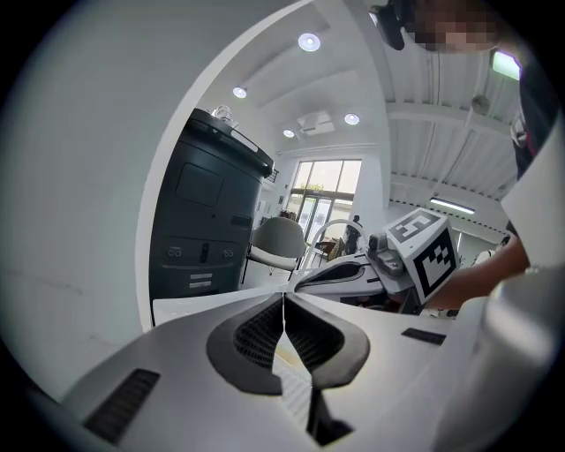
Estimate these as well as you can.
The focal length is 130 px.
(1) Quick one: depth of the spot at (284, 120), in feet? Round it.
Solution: about 16ft
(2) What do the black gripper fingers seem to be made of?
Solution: They look like they're made of flexible rubber or soft plastic.
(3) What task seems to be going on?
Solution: Operating or demonstrating with hand-held grippers
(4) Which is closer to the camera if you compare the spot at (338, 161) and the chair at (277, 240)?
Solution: the chair at (277, 240)
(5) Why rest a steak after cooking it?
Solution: Resting lets the juices settle, so less runs out when the steak is cut.
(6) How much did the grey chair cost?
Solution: The photo can't tell me what the chair cost.
